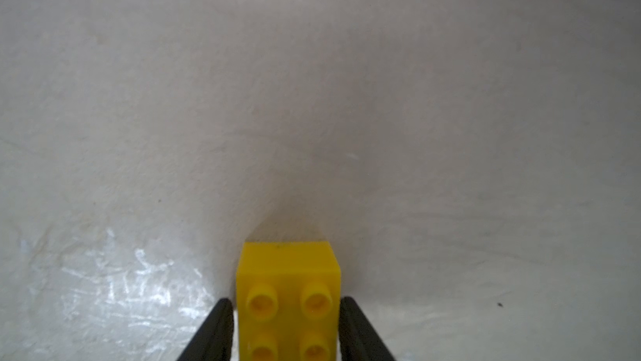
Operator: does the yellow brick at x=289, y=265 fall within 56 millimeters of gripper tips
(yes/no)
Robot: yes
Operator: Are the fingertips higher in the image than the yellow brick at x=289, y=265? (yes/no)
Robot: no
